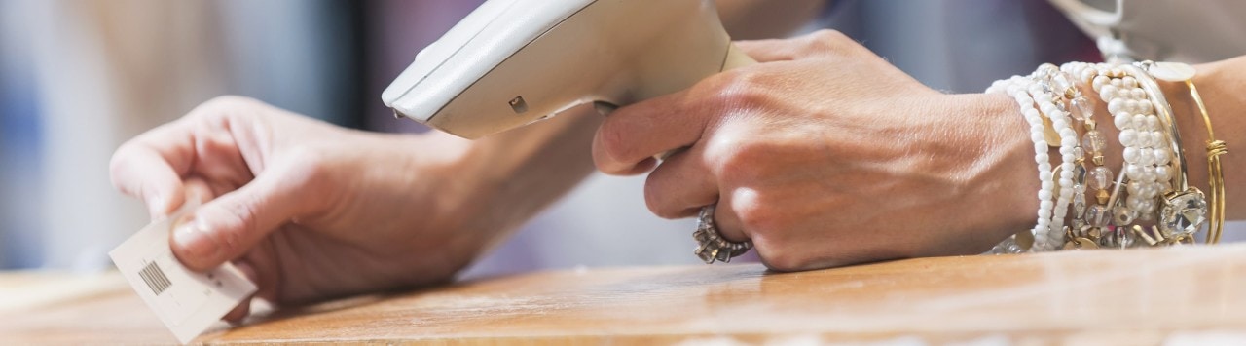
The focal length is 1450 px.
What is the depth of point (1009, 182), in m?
0.489
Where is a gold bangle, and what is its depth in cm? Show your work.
Location: (1182, 194)
Endpoints: (1148, 61), (1191, 239)
Apparent size = sqrt((1191 - 1148)^2 + (239 - 61)^2) = 183 px
True size ≈ 6.1 cm
Depth = focal length * true size / apparent size = 1450 * 6.1 / 183 = 48.3 cm
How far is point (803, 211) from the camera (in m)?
0.493
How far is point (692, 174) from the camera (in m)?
0.512
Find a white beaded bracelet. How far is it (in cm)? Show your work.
Location: (1040, 159)
Endpoints: (1023, 78), (1040, 249)
Apparent size = sqrt((1040 - 1023)^2 + (249 - 78)^2) = 172 px
True size ≈ 5.9 cm
Depth = focal length * true size / apparent size = 1450 * 5.9 / 172 = 49.7 cm
